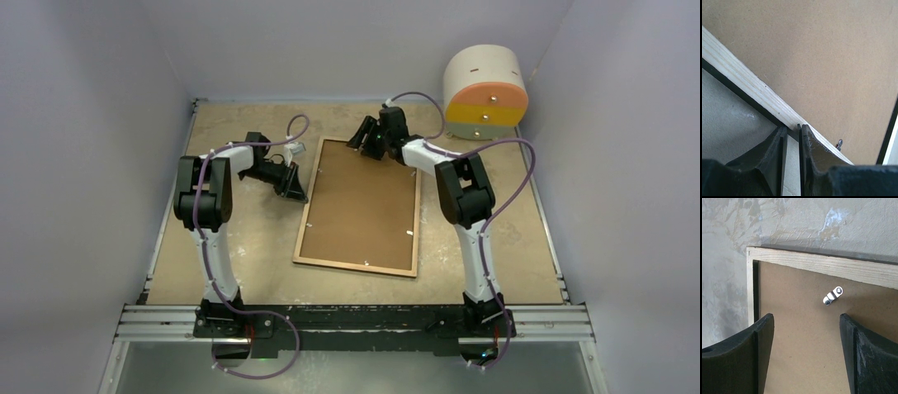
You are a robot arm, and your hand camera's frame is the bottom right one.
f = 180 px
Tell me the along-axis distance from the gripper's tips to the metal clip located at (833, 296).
Around 20 millimeters.
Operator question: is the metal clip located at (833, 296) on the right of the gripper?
Yes.
